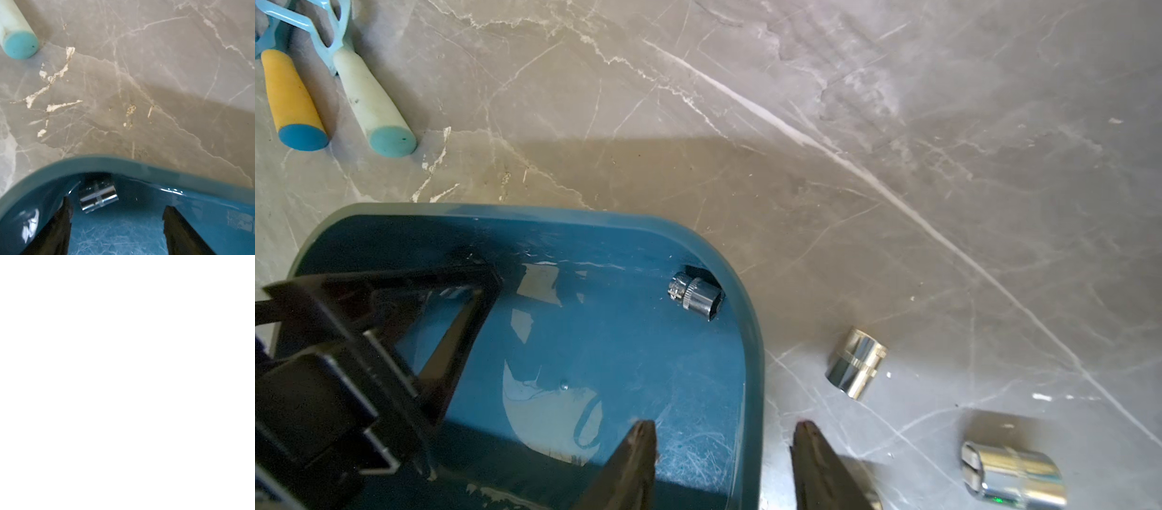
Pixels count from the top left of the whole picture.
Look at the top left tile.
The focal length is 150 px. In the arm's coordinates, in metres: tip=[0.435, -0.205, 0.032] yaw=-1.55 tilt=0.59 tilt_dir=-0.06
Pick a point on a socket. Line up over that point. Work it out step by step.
Socket: pixel (98, 197)
Going straight down, the gripper lands at: (113, 203)
Offset right in the picture ≈ -0.012 m
Offset up in the picture ≈ 0.007 m
Picture right, in the arm's axes = (cos(yaw), sin(yaw)) = (cos(-1.55), sin(-1.55)) = (0.021, -1.000)
Picture up, in the arm's axes = (-sin(yaw), cos(yaw)) = (1.000, 0.021)
Move = offset right × picture right + offset up × picture up = -0.012 × (0.021, -1.000) + 0.007 × (1.000, 0.021) = (0.007, 0.012) m
New position = tip + move = (0.435, -0.205) + (0.007, 0.012) = (0.442, -0.193) m
Length of the move = √(0.007² + 0.012²) = 0.014 m
Lined up before the move (within 0.02 m)? 0.014 < 0.02, so yes
